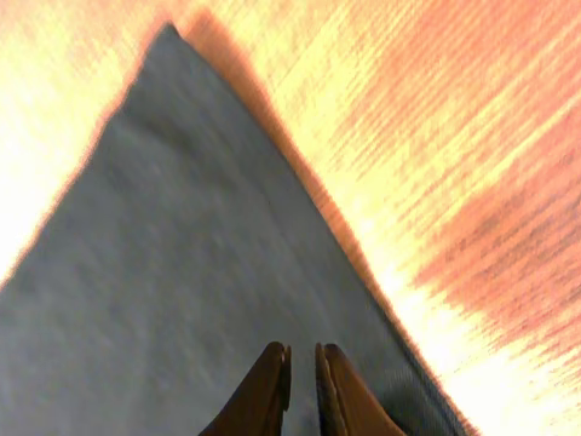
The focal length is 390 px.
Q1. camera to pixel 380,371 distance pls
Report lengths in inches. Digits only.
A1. 5.0

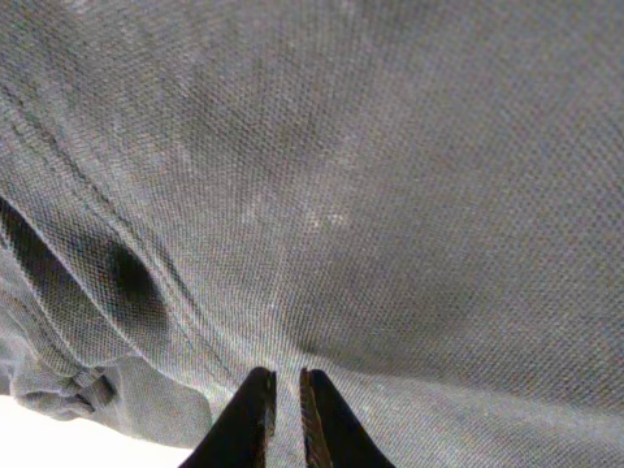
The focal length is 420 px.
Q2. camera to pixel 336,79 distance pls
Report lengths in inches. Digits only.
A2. 3.5

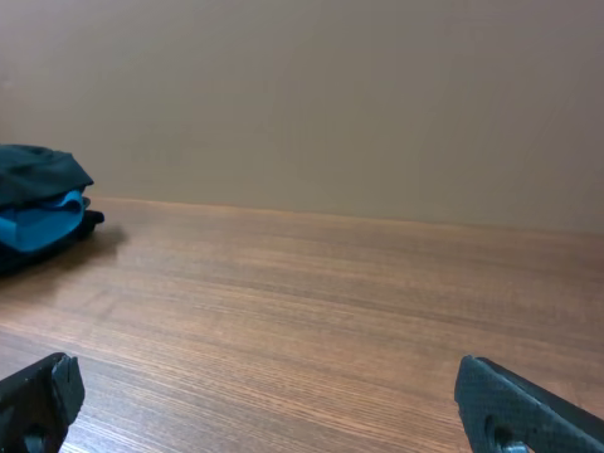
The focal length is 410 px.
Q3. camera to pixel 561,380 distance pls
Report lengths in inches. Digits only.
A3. 13.2

